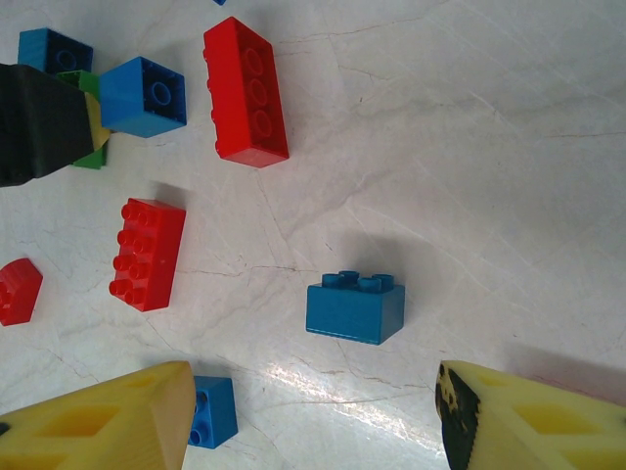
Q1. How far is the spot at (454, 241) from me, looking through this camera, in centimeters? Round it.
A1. The camera is 16 cm from the spot at (454, 241).

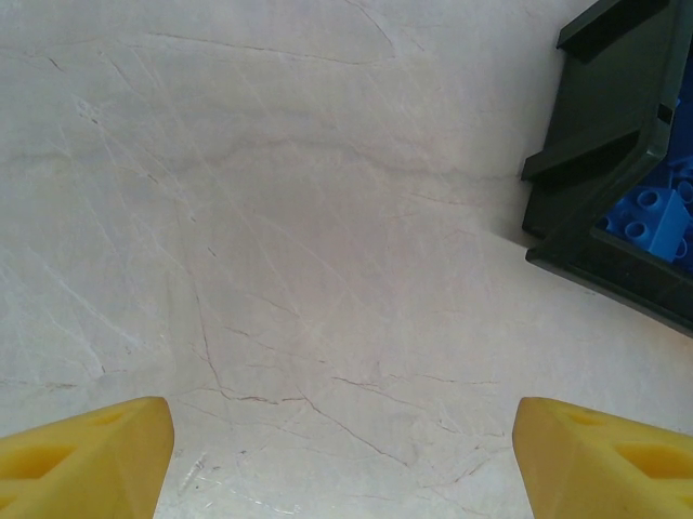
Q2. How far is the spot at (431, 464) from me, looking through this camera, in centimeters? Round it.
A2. The camera is 20 cm from the spot at (431, 464).

